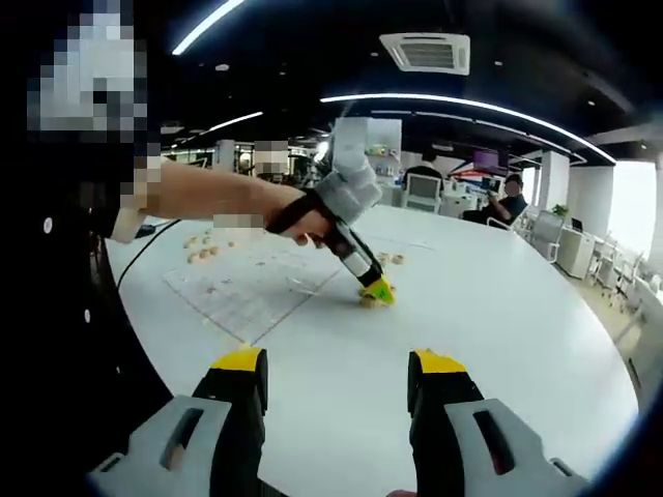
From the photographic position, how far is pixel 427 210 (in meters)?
2.656

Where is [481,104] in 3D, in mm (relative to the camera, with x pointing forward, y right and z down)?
(2596, 2529, -2583)

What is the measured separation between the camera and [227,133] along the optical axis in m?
4.622

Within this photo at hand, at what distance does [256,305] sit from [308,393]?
0.154 metres

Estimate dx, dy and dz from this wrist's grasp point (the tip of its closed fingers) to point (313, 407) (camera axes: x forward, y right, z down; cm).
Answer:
(2.1, -3.2, 7.8)

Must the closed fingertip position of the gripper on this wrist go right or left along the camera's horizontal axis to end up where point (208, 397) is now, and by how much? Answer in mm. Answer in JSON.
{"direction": "left", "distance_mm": 59}

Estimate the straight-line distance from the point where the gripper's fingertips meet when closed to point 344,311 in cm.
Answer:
16.0

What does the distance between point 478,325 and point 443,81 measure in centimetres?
379.9

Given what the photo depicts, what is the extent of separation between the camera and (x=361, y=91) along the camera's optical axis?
10.933ft

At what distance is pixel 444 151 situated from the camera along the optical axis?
4.888 metres

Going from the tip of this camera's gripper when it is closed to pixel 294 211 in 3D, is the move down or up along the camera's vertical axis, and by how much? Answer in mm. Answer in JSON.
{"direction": "up", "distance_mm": 99}

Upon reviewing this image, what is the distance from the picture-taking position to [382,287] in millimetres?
271

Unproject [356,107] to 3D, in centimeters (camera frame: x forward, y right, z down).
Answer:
(443.8, 44.4, -342.6)

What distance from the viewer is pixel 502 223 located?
1.816 m

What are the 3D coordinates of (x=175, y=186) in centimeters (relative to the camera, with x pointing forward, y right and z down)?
(20.1, -19.5, -7.5)

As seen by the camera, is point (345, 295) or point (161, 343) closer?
point (161, 343)

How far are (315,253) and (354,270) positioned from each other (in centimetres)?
22.7

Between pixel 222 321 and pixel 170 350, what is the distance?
82 millimetres

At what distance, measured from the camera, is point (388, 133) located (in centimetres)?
380.1

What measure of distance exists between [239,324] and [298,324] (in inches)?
2.95

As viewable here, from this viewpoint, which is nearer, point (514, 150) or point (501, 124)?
point (501, 124)

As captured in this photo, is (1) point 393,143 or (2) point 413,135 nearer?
(1) point 393,143

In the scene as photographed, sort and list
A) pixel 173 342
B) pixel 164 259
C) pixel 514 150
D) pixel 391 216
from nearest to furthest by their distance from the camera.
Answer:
pixel 173 342
pixel 164 259
pixel 391 216
pixel 514 150

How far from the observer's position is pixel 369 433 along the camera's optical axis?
125 mm

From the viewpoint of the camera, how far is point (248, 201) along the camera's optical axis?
24.0cm

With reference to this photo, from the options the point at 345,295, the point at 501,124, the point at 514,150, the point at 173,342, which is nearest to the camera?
the point at 173,342

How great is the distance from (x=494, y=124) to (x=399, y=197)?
347.8 centimetres
